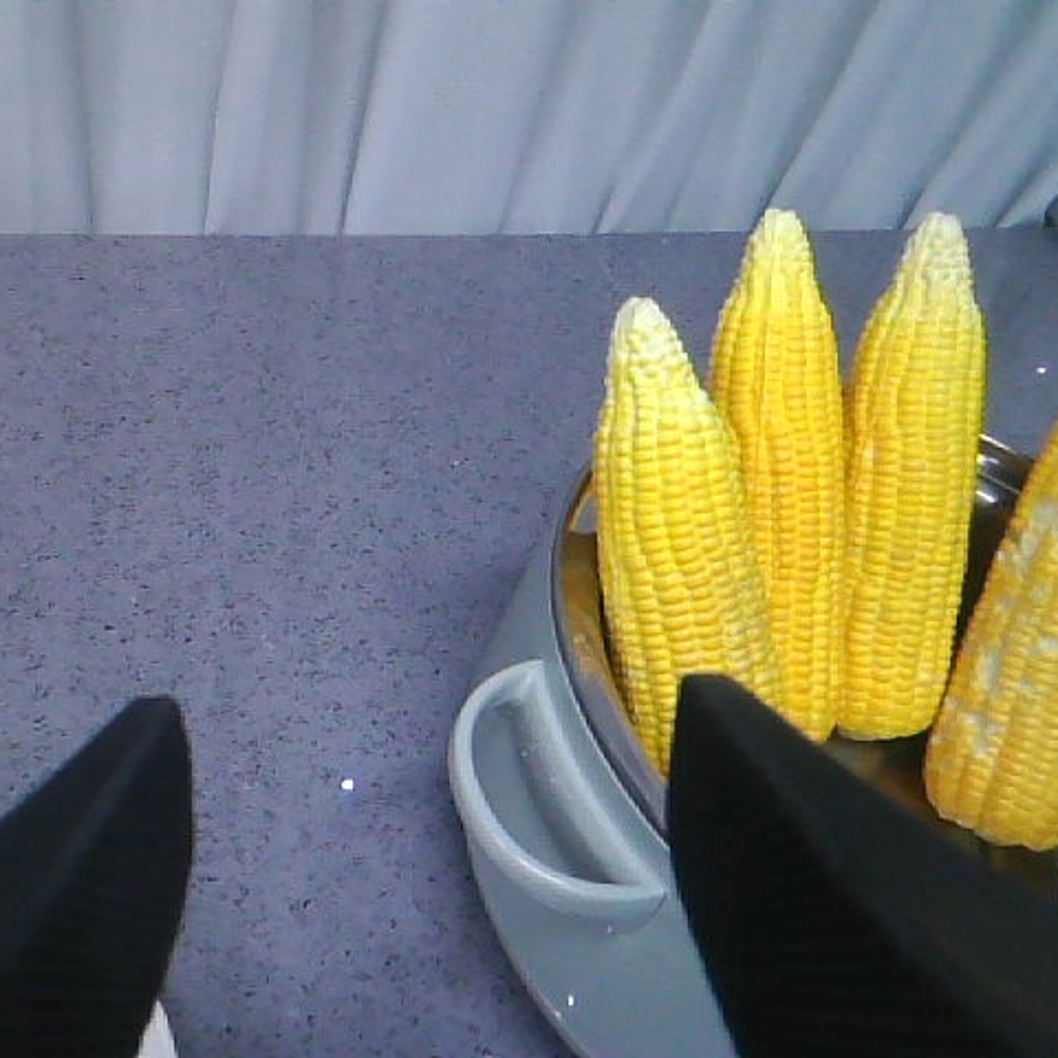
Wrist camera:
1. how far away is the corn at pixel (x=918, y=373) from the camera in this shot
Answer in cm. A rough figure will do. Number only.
36
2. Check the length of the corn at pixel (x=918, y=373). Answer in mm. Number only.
171
